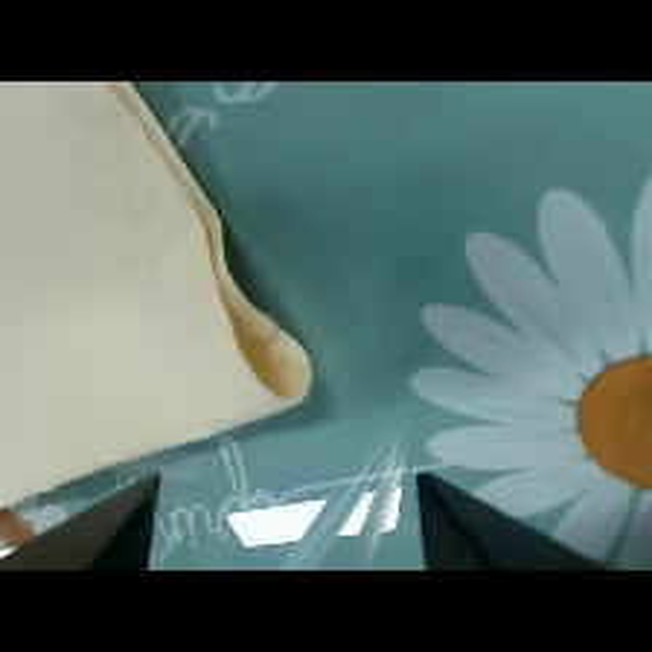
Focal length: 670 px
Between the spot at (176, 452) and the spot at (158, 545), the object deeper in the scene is the spot at (158, 545).
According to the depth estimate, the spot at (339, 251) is 19.0 centimeters from the camera.
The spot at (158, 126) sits 19.6 centimeters from the camera.
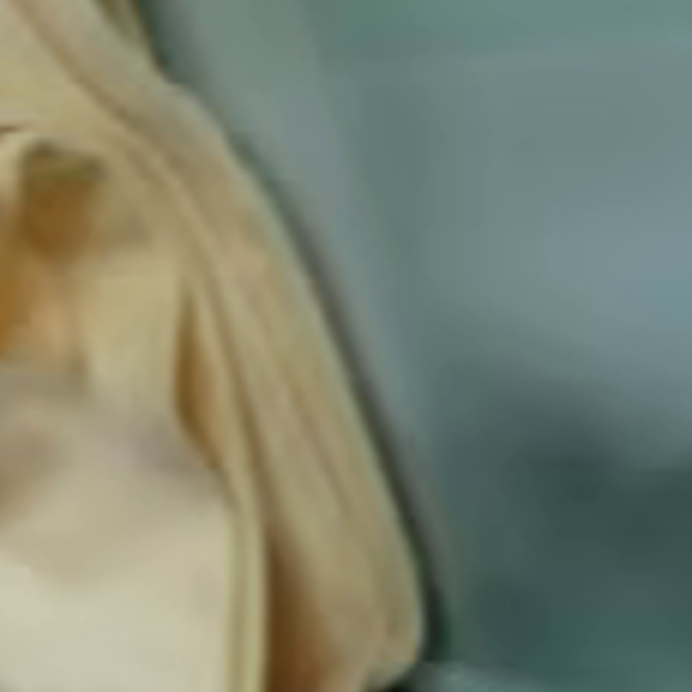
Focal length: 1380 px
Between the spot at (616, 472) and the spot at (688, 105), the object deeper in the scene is the spot at (616, 472).
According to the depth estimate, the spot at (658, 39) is 12.8 centimeters from the camera.
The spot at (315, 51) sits 14.9 centimeters from the camera.
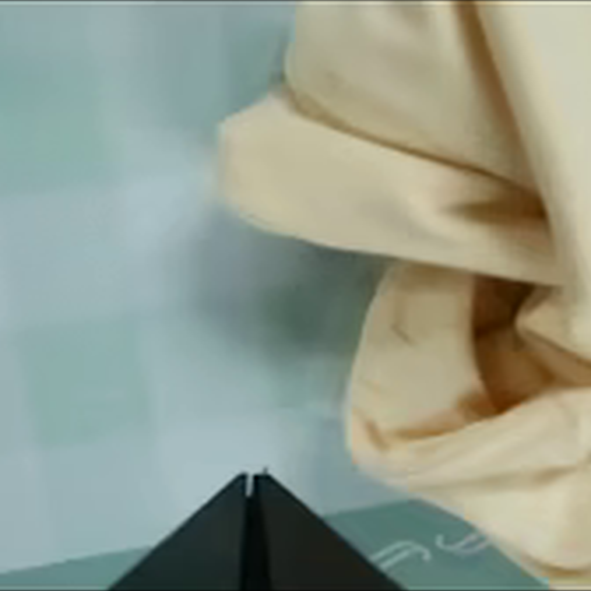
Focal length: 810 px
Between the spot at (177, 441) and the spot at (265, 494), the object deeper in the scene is the spot at (177, 441).
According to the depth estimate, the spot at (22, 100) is 25.8 centimeters from the camera.
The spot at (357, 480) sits 30.4 centimeters from the camera.
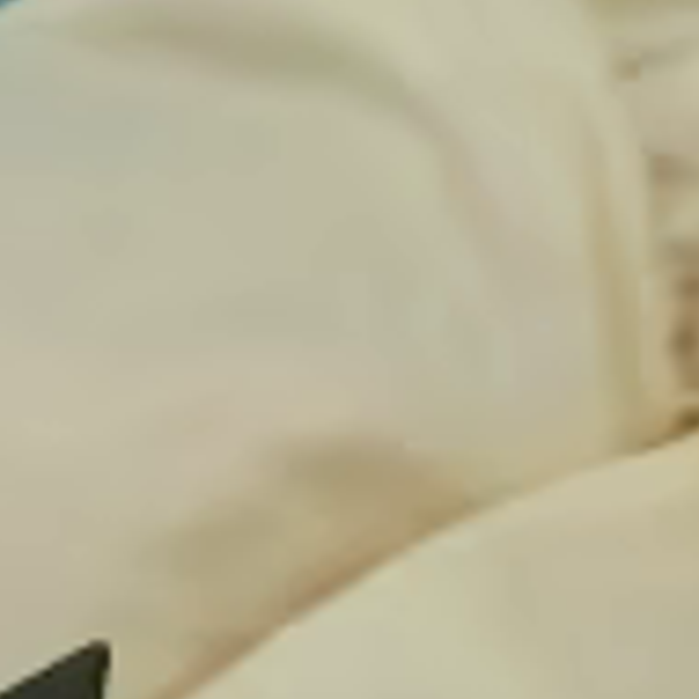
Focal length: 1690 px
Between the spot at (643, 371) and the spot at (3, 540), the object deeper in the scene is the spot at (3, 540).
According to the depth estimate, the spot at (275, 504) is 35.8 centimeters from the camera.
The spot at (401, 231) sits 33.6 centimeters from the camera.
